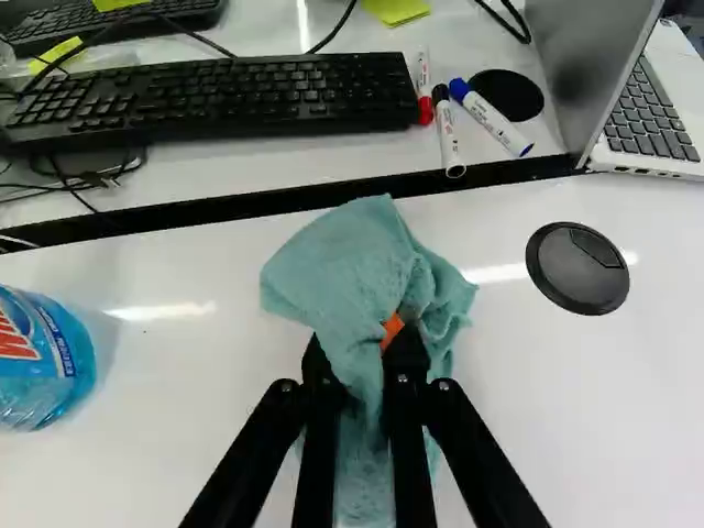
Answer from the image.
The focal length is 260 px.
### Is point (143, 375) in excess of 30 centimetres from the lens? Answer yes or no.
No

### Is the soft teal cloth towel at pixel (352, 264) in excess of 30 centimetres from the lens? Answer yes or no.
No

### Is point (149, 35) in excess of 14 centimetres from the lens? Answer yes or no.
Yes

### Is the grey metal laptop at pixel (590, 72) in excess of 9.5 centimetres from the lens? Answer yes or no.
Yes

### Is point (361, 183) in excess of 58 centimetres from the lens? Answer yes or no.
No

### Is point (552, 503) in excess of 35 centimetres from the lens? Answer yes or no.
No

